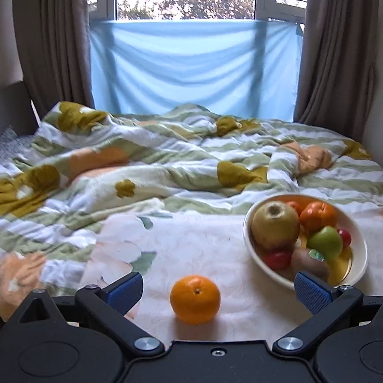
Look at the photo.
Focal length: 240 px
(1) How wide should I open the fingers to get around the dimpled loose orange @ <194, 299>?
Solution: 5.7 cm
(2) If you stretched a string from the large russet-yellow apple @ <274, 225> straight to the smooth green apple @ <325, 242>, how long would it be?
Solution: 7.5 cm
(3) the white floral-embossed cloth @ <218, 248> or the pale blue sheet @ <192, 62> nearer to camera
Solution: the white floral-embossed cloth
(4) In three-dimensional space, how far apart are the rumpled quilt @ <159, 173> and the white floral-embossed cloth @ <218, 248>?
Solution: 47.3 cm
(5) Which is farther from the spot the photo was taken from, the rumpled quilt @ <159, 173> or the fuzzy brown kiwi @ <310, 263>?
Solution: the rumpled quilt
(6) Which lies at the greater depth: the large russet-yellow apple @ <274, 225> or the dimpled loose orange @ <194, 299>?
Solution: the large russet-yellow apple
